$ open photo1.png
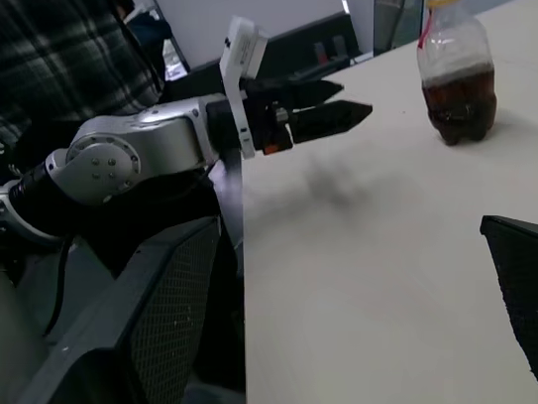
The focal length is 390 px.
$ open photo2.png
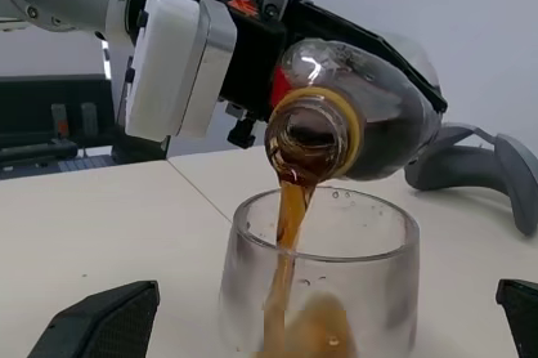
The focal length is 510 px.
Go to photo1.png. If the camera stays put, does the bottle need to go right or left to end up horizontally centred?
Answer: left
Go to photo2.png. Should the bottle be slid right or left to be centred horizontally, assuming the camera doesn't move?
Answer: left
